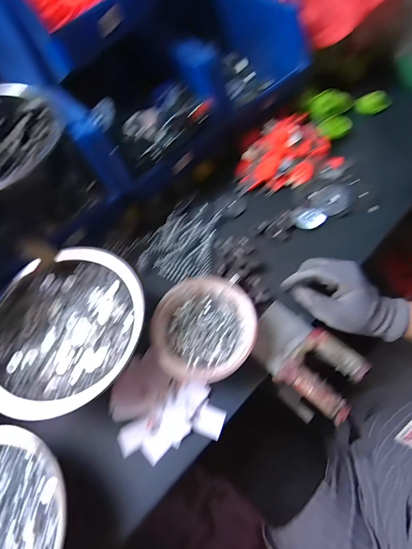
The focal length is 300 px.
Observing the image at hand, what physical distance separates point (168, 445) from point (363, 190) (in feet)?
1.533

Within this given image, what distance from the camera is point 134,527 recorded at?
0.309m

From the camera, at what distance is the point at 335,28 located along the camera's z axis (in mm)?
518

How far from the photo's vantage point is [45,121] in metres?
0.424

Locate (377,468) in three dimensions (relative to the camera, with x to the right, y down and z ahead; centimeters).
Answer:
(23.5, 26.5, 41.0)

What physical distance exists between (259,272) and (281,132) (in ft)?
0.871

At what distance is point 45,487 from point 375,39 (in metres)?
0.834

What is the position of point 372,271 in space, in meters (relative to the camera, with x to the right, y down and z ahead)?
(0.435, -0.007, 0.782)

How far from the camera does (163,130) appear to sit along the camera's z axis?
1.416 feet

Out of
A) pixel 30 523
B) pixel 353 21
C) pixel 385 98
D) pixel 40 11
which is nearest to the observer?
pixel 30 523

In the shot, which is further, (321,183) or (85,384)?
(321,183)

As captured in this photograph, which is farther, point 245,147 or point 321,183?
point 245,147

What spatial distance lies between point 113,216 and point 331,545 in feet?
1.727

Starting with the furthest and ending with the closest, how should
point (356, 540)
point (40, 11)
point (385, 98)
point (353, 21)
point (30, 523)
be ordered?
point (385, 98), point (353, 21), point (40, 11), point (356, 540), point (30, 523)

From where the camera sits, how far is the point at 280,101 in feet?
1.736

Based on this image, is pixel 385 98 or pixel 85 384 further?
pixel 385 98

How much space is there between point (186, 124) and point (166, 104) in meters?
0.050

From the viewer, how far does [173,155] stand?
0.459 meters

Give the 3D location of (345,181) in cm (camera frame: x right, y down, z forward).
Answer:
(22.3, -14.8, 47.8)

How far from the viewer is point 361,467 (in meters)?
0.431

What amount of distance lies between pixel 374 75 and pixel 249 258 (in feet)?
1.638

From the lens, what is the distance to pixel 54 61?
1.241 feet

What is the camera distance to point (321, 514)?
0.384 metres
